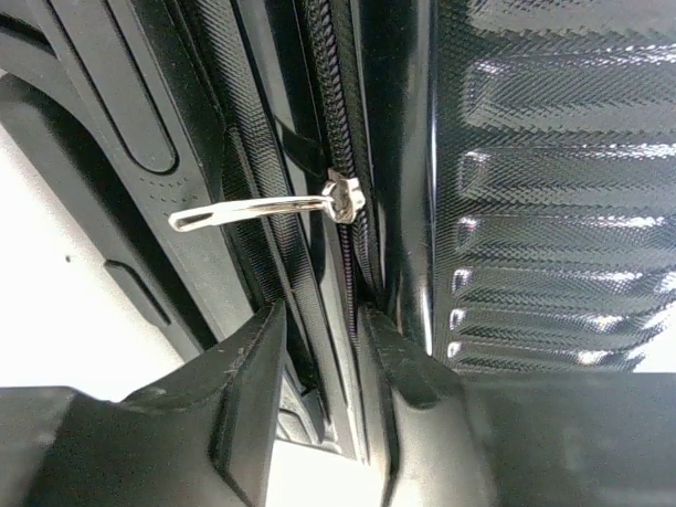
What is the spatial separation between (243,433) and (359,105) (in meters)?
0.071

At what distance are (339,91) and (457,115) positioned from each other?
0.98 inches

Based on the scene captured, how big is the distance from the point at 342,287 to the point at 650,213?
0.256ft

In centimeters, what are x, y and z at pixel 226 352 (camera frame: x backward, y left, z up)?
(-9.6, 2.5, -2.2)

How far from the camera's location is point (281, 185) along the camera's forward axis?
108mm

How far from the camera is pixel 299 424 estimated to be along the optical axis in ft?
0.650

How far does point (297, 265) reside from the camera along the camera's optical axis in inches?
4.99

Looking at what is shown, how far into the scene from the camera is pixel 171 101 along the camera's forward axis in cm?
8.7

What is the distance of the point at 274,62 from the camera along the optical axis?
8.7 cm

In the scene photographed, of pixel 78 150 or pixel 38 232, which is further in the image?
pixel 38 232

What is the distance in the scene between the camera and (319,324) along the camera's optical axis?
144mm

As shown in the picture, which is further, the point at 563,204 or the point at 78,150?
the point at 78,150

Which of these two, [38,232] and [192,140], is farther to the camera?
[38,232]

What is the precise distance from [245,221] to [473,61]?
0.068m

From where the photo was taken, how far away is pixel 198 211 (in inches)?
4.14

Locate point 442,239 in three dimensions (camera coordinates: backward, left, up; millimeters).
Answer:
(-113, -27, 4)

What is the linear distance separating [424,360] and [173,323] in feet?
0.394

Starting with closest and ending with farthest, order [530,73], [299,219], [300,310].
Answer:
[530,73] → [299,219] → [300,310]

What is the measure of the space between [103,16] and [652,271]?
131mm

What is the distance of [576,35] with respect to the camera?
0.074 meters

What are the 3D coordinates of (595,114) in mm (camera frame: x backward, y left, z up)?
(-82, -50, 27)

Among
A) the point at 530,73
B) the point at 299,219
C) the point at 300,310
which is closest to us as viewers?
the point at 530,73

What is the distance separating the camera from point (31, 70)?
106mm
